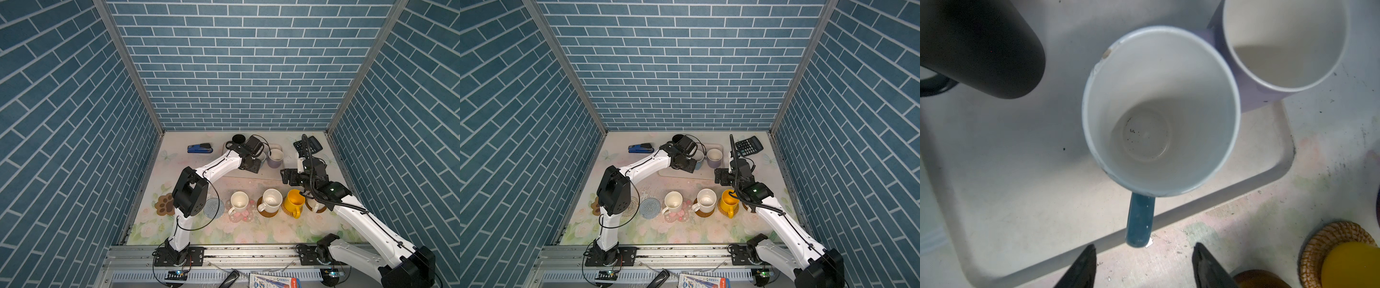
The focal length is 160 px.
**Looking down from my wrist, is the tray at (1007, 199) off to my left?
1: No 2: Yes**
2: Yes

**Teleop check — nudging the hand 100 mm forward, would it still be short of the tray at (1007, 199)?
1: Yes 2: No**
2: No

